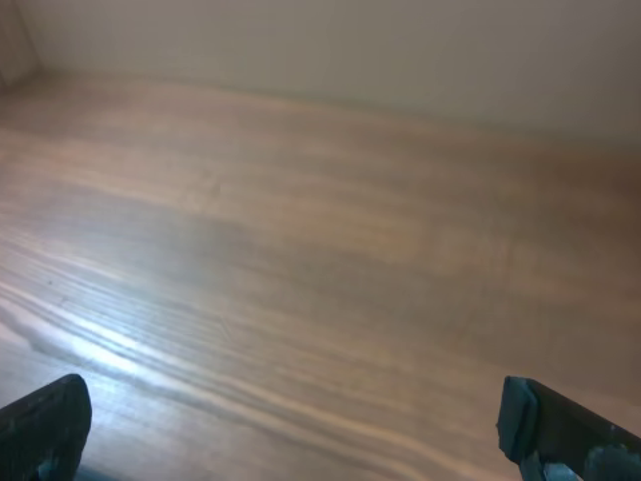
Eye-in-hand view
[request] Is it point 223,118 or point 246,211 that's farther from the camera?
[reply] point 223,118
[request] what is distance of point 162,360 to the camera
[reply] I'd estimate 46.8 centimetres.
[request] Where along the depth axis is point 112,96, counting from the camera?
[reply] 91.6 centimetres or so.
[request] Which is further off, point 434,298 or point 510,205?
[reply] Point 510,205.
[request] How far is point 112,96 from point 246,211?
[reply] Around 51.1 centimetres.
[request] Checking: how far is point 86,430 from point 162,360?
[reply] Roughly 40.5 centimetres.
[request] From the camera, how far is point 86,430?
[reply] Close to 9.2 centimetres.
